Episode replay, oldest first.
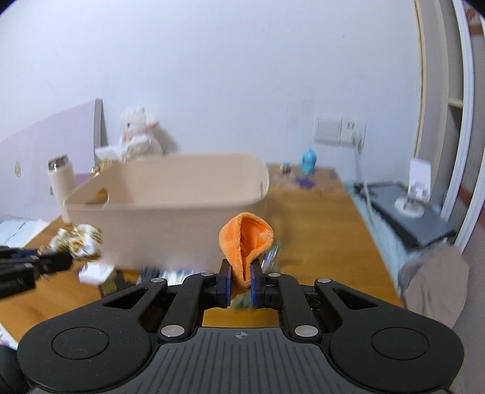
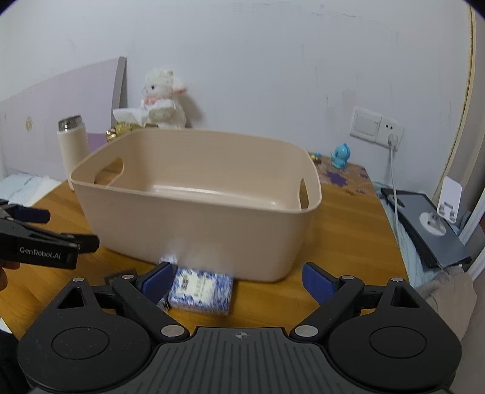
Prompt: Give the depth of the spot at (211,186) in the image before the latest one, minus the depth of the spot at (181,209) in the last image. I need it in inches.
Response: 9.3in

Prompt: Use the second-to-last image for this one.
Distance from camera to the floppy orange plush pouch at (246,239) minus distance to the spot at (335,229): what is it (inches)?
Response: -10.0in

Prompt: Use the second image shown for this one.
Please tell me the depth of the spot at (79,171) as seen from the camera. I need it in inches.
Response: 9.3in

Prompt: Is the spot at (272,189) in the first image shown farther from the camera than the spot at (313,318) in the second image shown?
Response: yes

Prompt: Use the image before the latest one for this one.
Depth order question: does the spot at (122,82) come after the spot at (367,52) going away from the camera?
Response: yes

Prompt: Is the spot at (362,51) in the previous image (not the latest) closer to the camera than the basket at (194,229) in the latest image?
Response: no

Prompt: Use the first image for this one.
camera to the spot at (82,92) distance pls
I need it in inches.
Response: 26.7in

